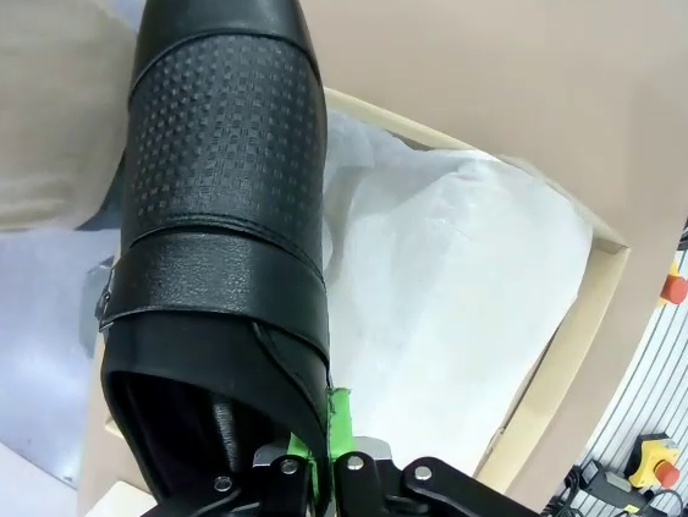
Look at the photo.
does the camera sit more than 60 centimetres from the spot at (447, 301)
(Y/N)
N
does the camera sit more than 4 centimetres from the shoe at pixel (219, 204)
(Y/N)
Y
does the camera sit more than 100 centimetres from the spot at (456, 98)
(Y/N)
N
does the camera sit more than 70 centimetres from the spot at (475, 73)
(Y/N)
N
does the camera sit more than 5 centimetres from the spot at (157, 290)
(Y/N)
Y
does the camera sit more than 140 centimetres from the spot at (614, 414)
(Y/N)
N
